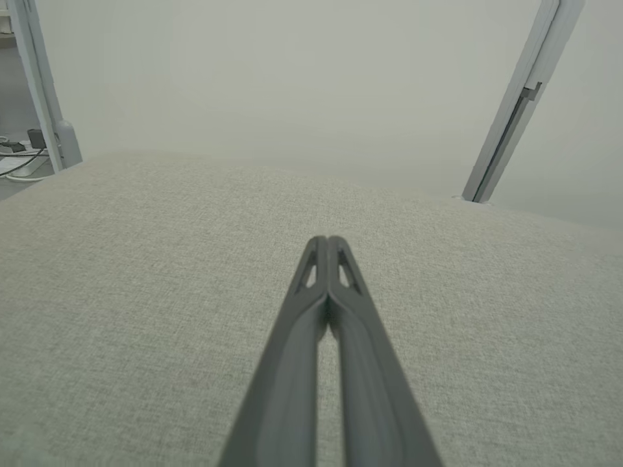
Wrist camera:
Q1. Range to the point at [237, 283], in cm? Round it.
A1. In this image, the depth of the point at [237, 283] is roughly 24 centimetres.

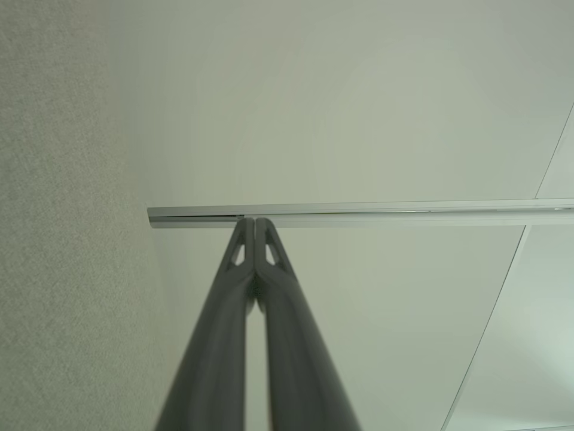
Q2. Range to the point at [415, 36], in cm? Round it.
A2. In this image, the depth of the point at [415, 36] is roughly 59 centimetres.

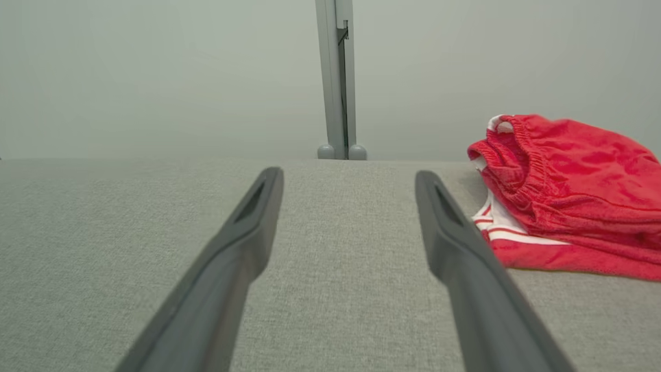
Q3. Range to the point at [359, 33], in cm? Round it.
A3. In this image, the depth of the point at [359, 33] is roughly 60 centimetres.

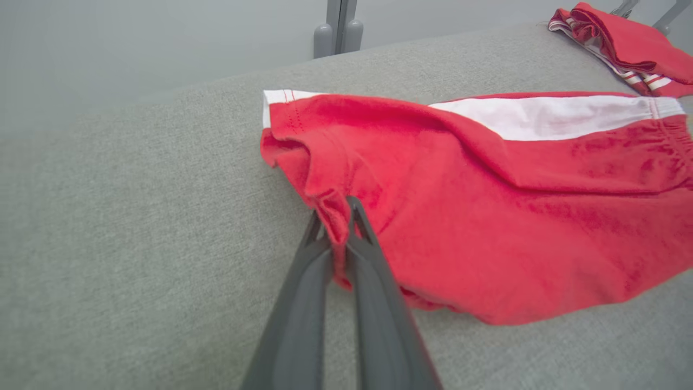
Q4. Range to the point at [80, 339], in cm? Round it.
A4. In this image, the depth of the point at [80, 339] is roughly 13 centimetres.

